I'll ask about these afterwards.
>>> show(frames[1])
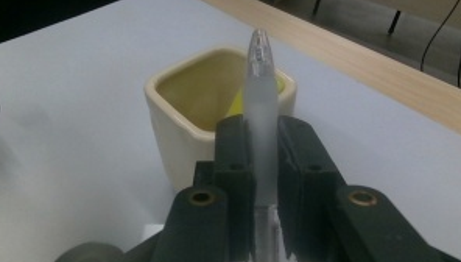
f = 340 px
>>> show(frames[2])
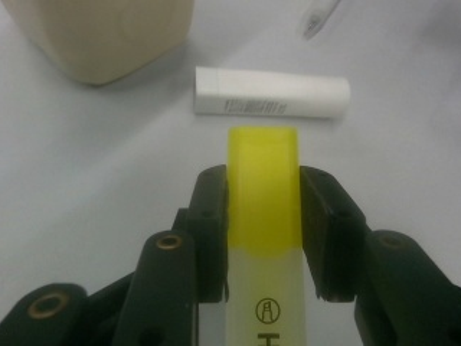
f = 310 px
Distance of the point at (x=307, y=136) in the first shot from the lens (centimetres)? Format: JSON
{"answer_cm": 9.3}

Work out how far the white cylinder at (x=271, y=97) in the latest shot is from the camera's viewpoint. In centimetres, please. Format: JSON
{"answer_cm": 17.3}

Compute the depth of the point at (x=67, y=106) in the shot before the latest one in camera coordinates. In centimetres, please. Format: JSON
{"answer_cm": 37.2}

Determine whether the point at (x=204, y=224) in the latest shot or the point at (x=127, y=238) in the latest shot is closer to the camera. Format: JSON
{"answer": "point at (x=204, y=224) in the latest shot"}

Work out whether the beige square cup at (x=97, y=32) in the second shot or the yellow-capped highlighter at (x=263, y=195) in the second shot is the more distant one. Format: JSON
{"answer": "beige square cup"}

